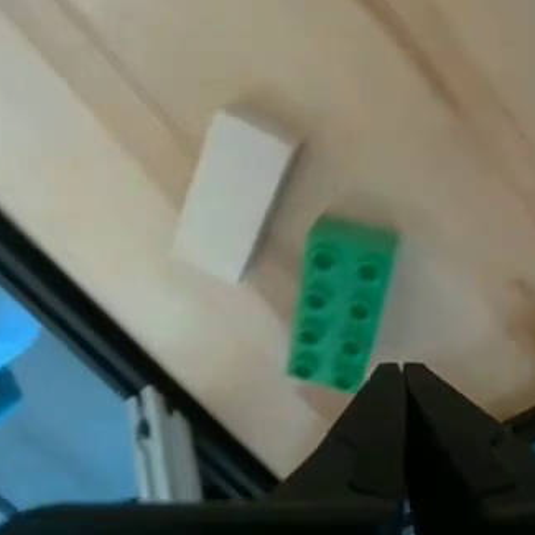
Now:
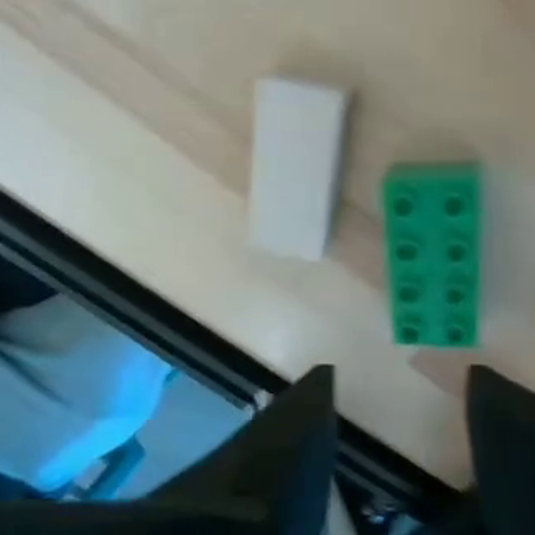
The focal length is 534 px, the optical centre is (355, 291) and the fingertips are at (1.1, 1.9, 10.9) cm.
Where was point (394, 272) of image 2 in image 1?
[301, 314]
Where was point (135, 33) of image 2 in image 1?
[113, 40]
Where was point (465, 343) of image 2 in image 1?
[350, 390]
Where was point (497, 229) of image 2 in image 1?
[400, 295]
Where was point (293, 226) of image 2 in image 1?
[218, 247]
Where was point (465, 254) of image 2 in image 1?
[367, 315]
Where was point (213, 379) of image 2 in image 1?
[98, 363]
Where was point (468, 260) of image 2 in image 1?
[368, 321]
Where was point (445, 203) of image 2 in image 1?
[360, 268]
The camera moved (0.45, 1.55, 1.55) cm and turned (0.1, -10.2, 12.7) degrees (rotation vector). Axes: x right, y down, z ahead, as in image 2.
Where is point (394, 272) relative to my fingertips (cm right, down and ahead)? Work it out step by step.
Same point in image 1: (301, 314)
Lens distortion: small
Corrected for the turn = (301, 314) rotated by (-0.1, 10.2, -12.7) degrees = (402, 316)
Shift in y = 316 − 272 = 44 px
Pixels from centre = 316 − 291 = 25 px
Depth = (focal length × move down − pixels from centre × move ahead) ÷ shift = (534 × 1.55 − 25 × 1.55) ÷ 44 = (827.7 − 38.75) ÷ 44 = 788.95 ÷ 44 = 17.9 cm
Right of the camera = (x − centre x) × depth ÷ focal length = (394 − 355) × 17.9 ÷ 534 = 1.3 cm
Down from the camera = (y − centre y) × depth ÷ focal length = (272 − 291) × 17.9 ÷ 534 = -0.6 cm
From the fingertips = (right, down, depth) − fingertips = (1.3, -0.6, 17.9) − (1.1, 1.9, 10.9) = (0.2, -2.5, 7.0) cm
Between the fingers? no
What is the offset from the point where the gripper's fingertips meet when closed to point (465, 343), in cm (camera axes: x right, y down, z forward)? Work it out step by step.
Same point in image 1: (350, 390)
Lens distortion: small
Corrected for the turn = (350, 390) rotated by (-0.1, 10.2, -12.7) degrees = (468, 381)
Shift in y = 381 − 343 = 38 px
Pixels from centre = 381 − 291 = 90 px
Depth = (focal length × move down − pixels from centre × move ahead) ÷ shift = (534 × 1.55 − 90 × 1.55) ÷ 38 = (827.7 − 139.5) ÷ 38 = 688.2 ÷ 38 = 18.1 cm
Right of the camera = (x − centre x) × depth ÷ focal length = (465 − 355) × 18.1 ÷ 534 = 3.7 cm
Down from the camera = (y − centre y) × depth ÷ focal length = (343 − 291) × 18.1 ÷ 534 = 1.8 cm
From the fingertips = (right, down, depth) − fingertips = (3.7, 1.8, 18.1) − (1.1, 1.9, 10.9) = (2.6, -0.1, 7.2) cm
Between the fingers? no
